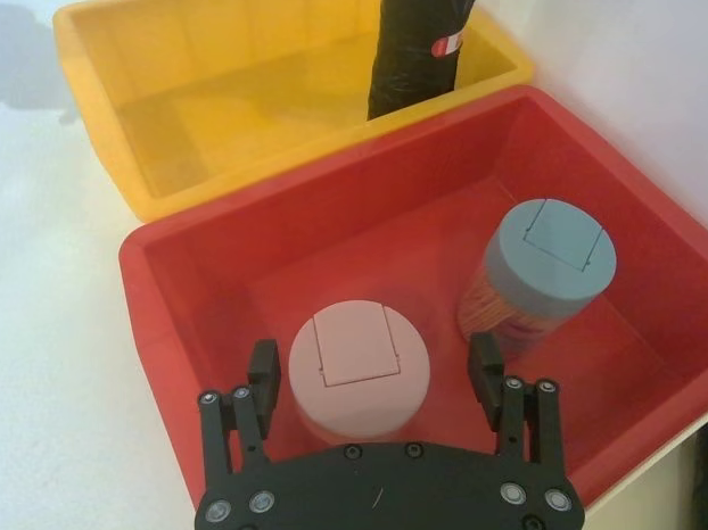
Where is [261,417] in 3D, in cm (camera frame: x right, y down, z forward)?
(-3.0, 4.9, 14.4)

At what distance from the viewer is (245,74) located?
345 mm

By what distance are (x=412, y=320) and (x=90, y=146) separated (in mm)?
245

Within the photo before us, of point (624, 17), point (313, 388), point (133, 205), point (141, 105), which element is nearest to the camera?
point (313, 388)

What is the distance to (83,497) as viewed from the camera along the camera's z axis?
205mm

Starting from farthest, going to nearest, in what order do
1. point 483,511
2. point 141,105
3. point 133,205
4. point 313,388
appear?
1. point 141,105
2. point 133,205
3. point 313,388
4. point 483,511

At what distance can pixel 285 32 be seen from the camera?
340 mm

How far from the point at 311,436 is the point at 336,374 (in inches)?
3.20

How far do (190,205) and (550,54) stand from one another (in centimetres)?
23.0

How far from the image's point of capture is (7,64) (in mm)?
338

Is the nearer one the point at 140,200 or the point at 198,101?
the point at 140,200

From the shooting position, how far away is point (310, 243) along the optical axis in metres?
0.255

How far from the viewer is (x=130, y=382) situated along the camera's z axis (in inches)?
9.01

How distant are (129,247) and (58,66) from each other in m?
0.248

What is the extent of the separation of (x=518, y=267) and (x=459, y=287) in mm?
85

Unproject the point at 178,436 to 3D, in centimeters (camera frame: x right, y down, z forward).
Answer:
(-6.1, 5.9, 15.3)

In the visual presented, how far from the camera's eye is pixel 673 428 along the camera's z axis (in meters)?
0.157

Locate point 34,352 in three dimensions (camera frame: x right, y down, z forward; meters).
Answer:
(-0.169, 0.046, 0.236)

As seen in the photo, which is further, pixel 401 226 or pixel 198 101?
pixel 198 101

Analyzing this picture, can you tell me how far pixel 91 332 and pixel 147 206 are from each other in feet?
0.295

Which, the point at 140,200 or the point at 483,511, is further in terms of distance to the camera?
the point at 140,200

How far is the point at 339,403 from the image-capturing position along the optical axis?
0.487 feet

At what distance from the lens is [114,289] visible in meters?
0.253
